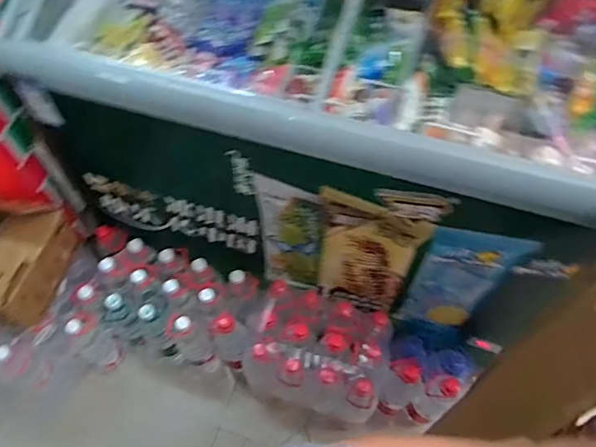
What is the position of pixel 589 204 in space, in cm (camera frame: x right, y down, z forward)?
(41.6, -2.2, 75.5)

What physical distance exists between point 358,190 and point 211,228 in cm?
44.0

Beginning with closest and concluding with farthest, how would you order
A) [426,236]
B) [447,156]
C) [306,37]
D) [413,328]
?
[447,156]
[426,236]
[306,37]
[413,328]

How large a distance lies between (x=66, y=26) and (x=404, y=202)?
0.731m

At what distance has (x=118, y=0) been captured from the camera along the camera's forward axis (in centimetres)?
109.3

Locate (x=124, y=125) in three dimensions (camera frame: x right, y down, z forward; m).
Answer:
(-0.415, -0.228, 1.185)

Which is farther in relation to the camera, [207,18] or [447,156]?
[207,18]

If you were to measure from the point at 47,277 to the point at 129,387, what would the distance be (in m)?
0.518

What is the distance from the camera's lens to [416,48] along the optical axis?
1060mm

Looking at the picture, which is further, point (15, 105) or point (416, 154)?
point (15, 105)

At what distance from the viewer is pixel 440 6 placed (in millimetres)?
1125

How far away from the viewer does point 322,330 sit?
1.214 meters

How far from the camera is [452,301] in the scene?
1.091m

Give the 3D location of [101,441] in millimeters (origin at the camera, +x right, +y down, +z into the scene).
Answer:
(-630, 699, 1470)

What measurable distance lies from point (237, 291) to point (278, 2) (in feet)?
2.224

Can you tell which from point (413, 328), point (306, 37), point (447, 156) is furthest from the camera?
point (413, 328)

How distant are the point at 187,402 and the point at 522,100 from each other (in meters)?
1.222

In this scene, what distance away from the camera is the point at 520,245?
85.7 cm

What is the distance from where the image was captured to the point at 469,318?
1120mm

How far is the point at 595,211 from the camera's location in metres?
0.753

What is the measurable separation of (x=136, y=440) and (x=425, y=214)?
122.0cm

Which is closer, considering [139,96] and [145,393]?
[139,96]

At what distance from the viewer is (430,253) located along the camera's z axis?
3.166ft
